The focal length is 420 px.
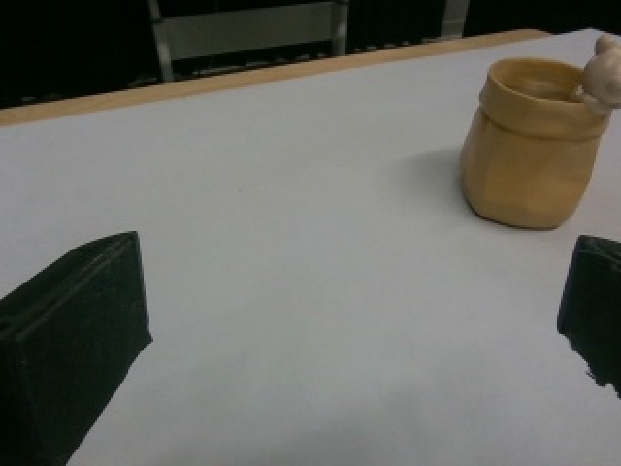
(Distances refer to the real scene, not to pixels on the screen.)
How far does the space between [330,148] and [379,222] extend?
9.7 cm

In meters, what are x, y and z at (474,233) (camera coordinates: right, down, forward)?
(0.100, 0.001, 0.256)

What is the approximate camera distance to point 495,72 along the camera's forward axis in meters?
0.260

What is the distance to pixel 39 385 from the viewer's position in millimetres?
59

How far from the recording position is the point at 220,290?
221 millimetres

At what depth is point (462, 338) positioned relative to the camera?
7.81 inches

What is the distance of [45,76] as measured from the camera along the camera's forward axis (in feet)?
5.044

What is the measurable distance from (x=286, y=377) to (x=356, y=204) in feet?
0.433

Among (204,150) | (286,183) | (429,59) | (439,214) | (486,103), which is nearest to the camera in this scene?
(486,103)

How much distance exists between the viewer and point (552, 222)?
0.824ft

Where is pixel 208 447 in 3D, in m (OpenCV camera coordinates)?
(-0.039, 0.082, 0.161)

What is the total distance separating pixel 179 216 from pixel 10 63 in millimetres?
1704

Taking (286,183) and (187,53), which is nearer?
(286,183)

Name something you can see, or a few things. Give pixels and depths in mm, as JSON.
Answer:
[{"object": "pot", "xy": [530, 146], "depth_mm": 227}]

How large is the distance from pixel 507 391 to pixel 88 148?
33.1cm

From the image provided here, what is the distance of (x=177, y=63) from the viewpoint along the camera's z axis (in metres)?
1.730

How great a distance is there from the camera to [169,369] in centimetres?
18.6
